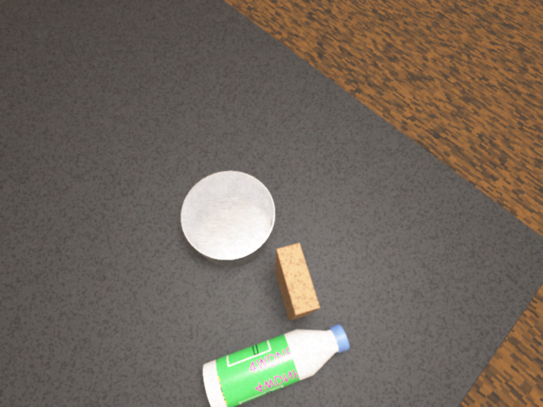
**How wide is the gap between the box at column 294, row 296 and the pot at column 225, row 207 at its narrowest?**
~2.6 cm.

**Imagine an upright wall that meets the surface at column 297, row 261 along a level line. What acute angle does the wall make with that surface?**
~90 deg.

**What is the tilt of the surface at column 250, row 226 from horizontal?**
~0 deg.

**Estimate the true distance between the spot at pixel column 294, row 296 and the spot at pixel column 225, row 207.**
~20.7 cm.

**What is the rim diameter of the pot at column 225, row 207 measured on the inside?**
~11.4 cm.

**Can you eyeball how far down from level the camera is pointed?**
~69 deg.

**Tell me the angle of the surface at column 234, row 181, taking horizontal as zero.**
~88 deg.

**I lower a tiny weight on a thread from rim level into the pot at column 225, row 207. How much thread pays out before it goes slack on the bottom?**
~6.1 cm.

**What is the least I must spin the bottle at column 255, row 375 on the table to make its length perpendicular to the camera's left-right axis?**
~71 deg.

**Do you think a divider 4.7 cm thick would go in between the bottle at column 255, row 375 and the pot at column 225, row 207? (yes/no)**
Yes.

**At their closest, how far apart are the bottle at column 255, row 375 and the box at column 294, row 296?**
~1.2 cm.

